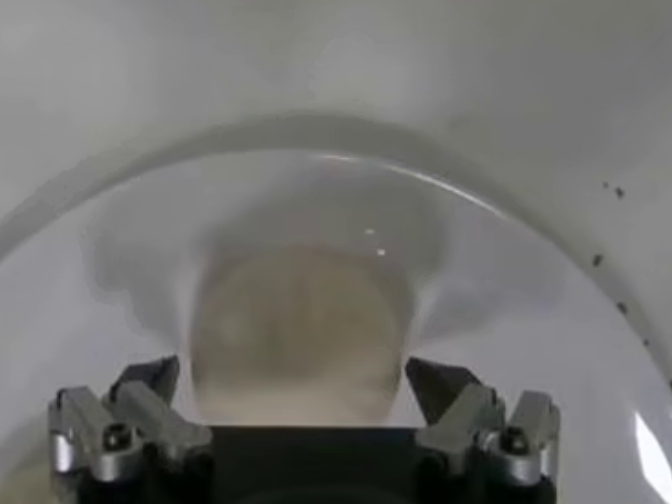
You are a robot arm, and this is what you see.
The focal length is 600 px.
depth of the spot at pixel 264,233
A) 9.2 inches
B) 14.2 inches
A)
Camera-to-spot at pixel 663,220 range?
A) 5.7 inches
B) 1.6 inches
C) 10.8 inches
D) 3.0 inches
C)
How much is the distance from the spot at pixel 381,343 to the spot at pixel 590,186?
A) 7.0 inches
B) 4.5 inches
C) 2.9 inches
B)
